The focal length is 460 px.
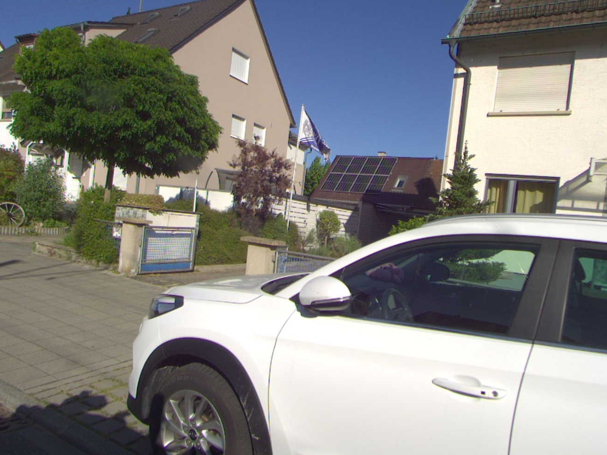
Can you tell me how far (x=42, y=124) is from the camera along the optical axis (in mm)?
9012

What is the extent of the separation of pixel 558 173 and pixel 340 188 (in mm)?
19736

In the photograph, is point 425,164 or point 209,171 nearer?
point 209,171

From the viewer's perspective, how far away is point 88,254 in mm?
8898

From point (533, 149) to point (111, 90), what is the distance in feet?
29.6

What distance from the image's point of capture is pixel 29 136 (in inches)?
360

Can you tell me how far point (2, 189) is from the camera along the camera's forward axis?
14.4 m

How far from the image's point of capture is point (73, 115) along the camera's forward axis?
336 inches

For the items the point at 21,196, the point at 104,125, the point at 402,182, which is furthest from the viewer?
the point at 402,182

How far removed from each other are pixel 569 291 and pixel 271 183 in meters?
11.5

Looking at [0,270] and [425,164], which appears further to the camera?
[425,164]

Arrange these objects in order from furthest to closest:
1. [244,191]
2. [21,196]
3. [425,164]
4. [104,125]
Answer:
[425,164]
[21,196]
[244,191]
[104,125]

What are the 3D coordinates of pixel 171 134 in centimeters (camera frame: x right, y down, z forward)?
(-268, -183, 938)

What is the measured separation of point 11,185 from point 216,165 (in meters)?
7.82

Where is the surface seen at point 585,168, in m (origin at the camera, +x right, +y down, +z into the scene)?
(6.07, -1.23, 9.86)

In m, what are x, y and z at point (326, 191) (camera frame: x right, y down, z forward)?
(1.48, -2.23, 29.82)

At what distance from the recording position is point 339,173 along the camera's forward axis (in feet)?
101

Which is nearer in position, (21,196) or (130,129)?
(130,129)

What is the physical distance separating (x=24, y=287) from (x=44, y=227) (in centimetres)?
796

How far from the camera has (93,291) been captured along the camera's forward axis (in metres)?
7.04

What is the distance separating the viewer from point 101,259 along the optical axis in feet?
28.8

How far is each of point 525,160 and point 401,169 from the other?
18760 mm

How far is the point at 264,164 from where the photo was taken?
12.0m
